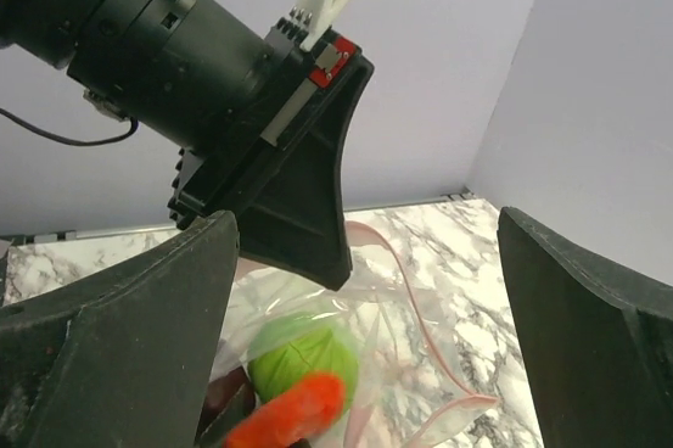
With the gripper as reference, the bag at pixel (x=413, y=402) sits to the right.
The bag sits 18.2 inches from the camera.
